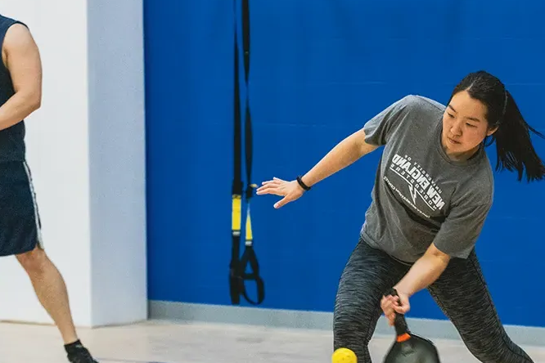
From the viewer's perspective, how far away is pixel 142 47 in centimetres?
1609

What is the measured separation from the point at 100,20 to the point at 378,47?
5.60 ft

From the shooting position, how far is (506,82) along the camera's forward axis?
14372 mm

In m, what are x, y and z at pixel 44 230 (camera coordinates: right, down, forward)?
(-1.33, 0.29, 15.87)

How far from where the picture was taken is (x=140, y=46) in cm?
1604

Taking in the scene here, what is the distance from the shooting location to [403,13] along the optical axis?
14.8 metres

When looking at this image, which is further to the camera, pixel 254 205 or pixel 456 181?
pixel 254 205

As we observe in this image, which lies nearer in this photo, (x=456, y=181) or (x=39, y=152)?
(x=456, y=181)

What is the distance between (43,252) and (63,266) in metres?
3.21

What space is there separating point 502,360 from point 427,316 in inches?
210

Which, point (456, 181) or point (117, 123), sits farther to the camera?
point (117, 123)

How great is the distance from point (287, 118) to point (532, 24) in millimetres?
1848

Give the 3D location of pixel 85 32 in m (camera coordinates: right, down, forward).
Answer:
(-1.06, -0.85, 15.41)

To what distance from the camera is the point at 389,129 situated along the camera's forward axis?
9.28 meters

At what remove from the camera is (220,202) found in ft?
52.1

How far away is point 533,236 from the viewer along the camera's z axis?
14364mm

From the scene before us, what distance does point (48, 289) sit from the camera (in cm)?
1251

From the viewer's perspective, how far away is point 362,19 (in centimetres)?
1497

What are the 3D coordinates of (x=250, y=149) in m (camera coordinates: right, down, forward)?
(-0.12, -0.18, 14.82)

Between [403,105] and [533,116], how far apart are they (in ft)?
16.9

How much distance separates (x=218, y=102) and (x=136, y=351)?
2049 millimetres
